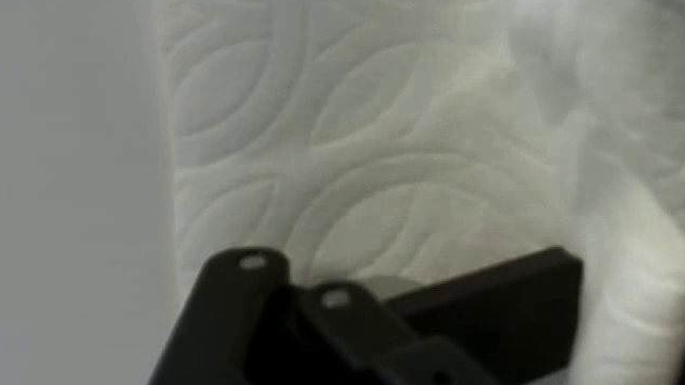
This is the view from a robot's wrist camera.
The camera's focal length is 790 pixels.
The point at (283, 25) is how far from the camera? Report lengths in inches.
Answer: Around 5.5 in.
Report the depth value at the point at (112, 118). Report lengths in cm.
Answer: 14.9 cm or so.
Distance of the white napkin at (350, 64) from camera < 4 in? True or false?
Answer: False
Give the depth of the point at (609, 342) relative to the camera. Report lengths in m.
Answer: I'd say 0.140 m.
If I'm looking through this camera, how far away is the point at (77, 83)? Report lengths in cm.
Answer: About 14.7 cm from the camera.
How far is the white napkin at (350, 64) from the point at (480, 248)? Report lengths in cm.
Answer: Roughly 4.3 cm in a straight line.
